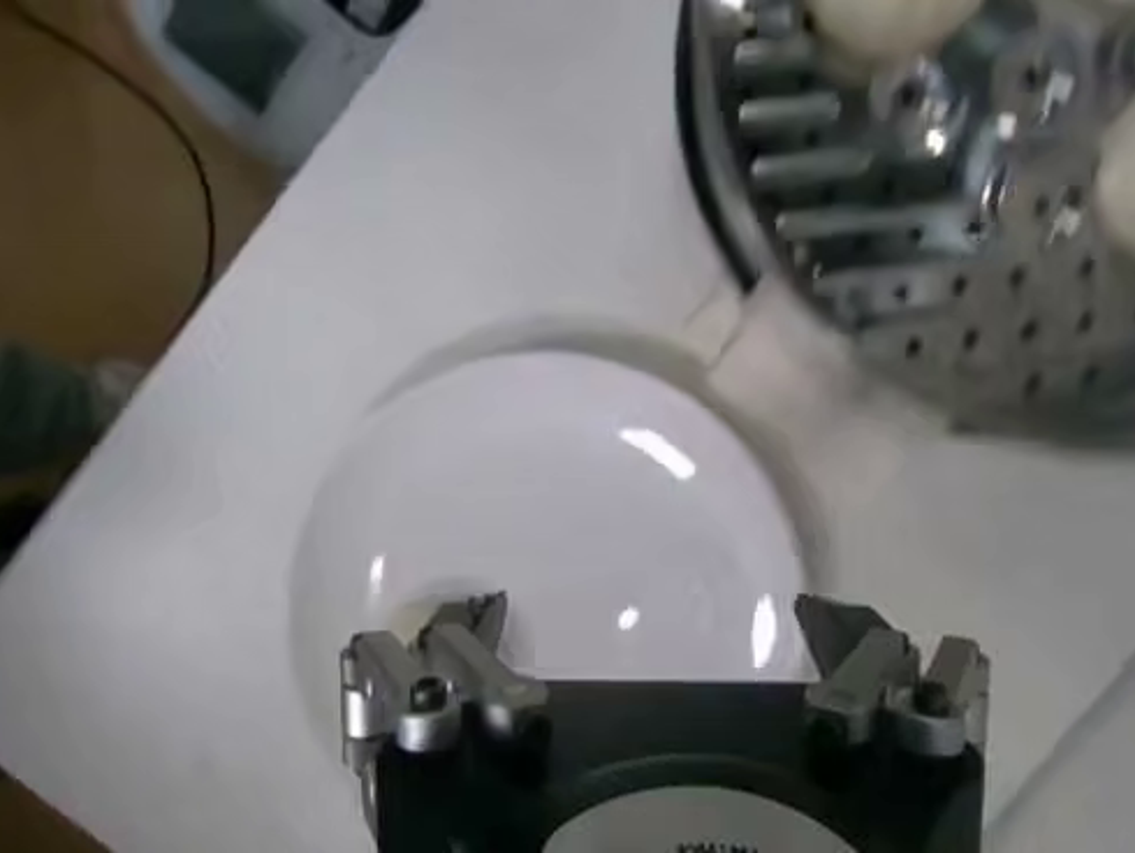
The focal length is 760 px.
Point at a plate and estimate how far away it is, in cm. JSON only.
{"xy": [545, 478], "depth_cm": 46.3}
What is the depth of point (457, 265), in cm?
46.5
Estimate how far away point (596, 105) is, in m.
0.46
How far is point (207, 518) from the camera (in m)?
0.47
